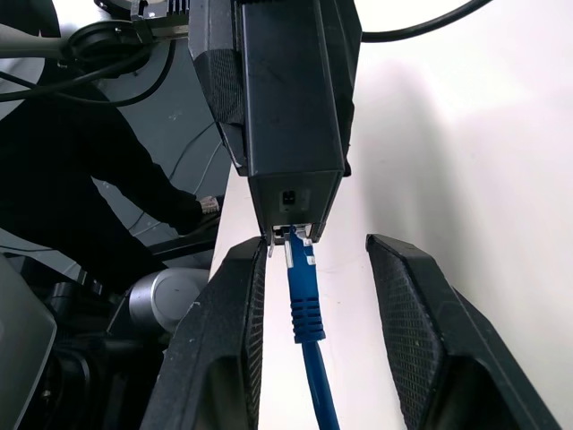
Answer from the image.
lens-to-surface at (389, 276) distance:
8.3 centimeters
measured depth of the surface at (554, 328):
18.4 centimeters
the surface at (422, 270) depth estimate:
7.3 centimeters
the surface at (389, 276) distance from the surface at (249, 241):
3.4 centimeters
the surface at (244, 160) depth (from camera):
8.9 centimeters
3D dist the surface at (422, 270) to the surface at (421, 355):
1.7 centimeters
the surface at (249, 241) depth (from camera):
8.7 centimeters
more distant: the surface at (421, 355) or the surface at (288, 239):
the surface at (288, 239)
